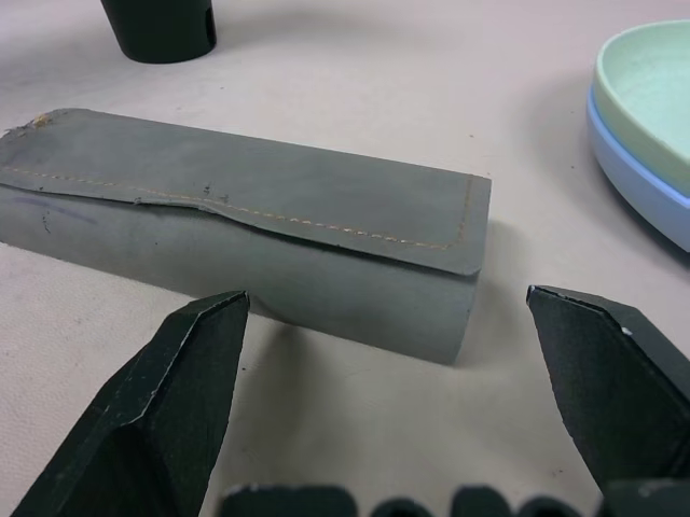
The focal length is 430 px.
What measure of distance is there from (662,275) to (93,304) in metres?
0.171

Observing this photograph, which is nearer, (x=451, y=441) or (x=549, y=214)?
(x=451, y=441)

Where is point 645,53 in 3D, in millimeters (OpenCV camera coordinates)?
(130, -87, 178)

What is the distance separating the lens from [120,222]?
0.380ft

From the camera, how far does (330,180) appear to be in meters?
0.122

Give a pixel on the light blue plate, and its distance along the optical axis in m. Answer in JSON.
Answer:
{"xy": [636, 173], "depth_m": 0.134}

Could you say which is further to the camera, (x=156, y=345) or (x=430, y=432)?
(x=430, y=432)

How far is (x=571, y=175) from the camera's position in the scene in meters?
0.169

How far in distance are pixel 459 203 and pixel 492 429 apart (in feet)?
0.190

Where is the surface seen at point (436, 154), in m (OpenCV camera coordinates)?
(0.040, -0.043, 0.177)

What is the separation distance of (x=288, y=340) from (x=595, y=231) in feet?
0.364

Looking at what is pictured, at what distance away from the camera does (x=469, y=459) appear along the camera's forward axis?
0.092 metres

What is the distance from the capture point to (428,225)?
0.108 meters

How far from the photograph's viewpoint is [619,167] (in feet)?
0.466

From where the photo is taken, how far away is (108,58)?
0.823ft

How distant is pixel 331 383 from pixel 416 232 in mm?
43

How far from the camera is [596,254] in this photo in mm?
137

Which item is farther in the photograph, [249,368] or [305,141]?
[305,141]
